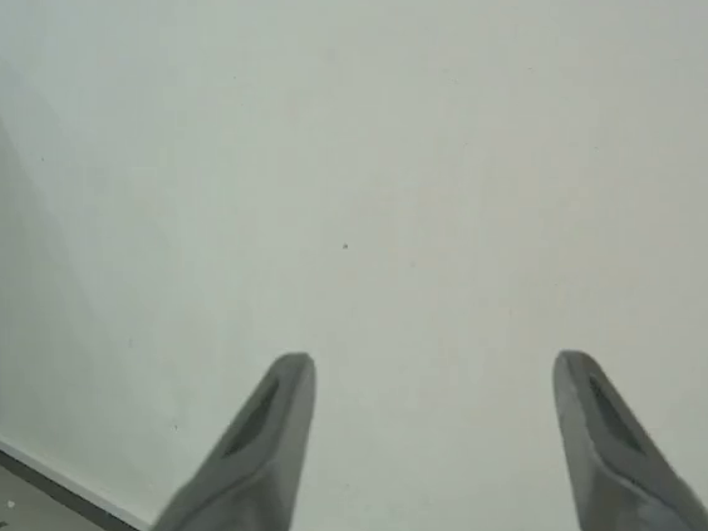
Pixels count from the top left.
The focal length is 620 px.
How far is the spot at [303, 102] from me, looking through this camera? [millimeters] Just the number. 734
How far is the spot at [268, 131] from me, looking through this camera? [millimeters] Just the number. 777
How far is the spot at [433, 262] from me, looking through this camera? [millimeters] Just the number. 655
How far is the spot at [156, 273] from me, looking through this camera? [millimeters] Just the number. 971
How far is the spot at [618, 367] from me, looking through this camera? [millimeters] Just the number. 536
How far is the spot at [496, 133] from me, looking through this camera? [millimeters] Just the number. 585
